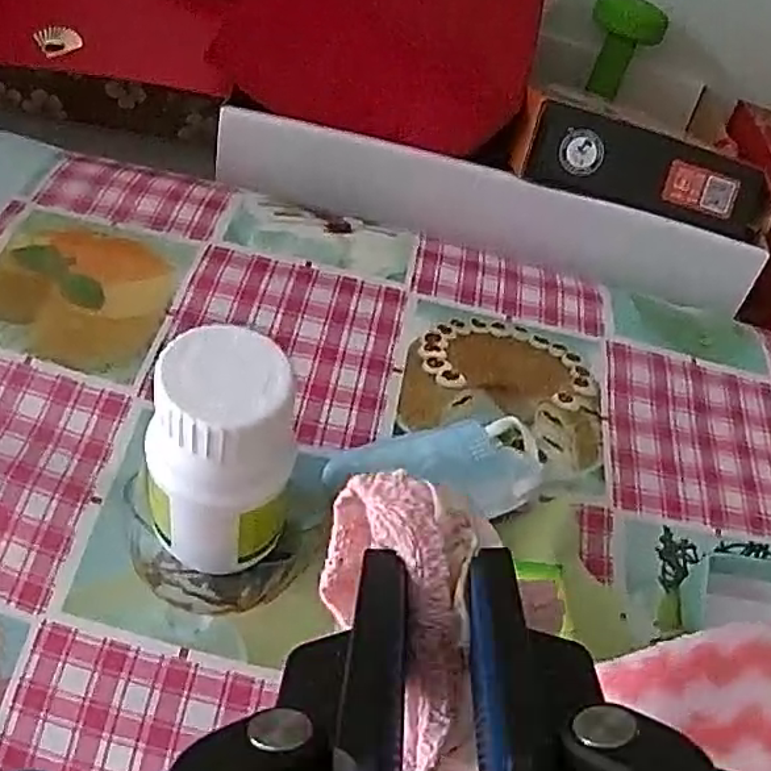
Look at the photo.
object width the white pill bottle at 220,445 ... 5.6 cm
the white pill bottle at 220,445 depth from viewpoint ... 26.5 cm
